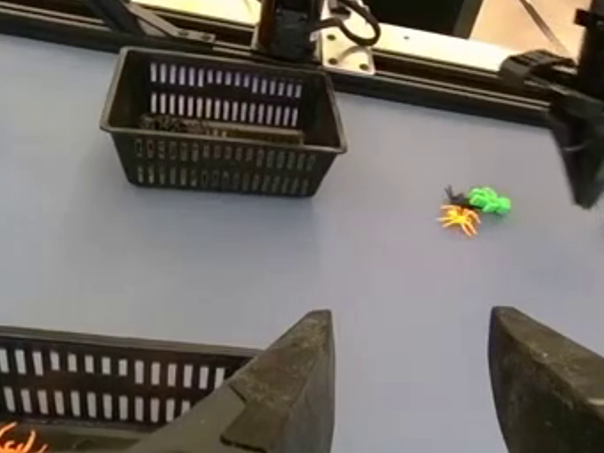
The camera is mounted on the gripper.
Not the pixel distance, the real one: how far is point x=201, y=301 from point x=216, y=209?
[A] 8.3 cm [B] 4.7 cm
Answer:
A
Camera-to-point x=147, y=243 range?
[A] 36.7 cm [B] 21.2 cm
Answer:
A
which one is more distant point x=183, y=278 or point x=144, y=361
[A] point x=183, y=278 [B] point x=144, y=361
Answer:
A
